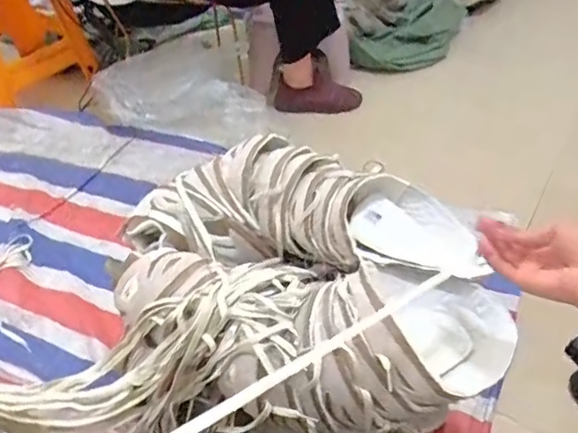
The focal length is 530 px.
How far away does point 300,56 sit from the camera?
56.94 inches

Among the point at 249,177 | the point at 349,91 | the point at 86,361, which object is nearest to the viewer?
the point at 249,177

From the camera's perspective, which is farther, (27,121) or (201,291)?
(27,121)

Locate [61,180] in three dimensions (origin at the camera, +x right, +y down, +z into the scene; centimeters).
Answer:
(-54.6, -8.5, 126.8)

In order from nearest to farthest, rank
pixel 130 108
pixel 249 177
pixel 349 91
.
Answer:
1. pixel 249 177
2. pixel 130 108
3. pixel 349 91

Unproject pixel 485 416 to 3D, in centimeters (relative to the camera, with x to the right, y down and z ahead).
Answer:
(31.2, 31.8, 83.9)

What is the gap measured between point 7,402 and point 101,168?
78.0 cm

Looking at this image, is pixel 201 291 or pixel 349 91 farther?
pixel 349 91

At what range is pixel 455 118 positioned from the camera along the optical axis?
1.366 m

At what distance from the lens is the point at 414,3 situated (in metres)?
1.707

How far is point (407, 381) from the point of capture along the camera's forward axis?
548 millimetres

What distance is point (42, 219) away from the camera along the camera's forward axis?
1.174m

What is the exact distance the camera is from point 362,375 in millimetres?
553

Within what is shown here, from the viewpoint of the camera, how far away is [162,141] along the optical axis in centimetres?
133.7

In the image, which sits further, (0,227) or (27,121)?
(27,121)

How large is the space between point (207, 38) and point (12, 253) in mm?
820

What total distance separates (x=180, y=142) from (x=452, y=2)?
945mm

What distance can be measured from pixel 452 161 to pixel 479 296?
39.16 inches

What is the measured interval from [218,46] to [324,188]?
960mm

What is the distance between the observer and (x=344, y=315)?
0.574m

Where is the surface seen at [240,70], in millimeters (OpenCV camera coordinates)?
(-140, -424, 1539)

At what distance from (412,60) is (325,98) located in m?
0.306

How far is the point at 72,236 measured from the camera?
3.768ft
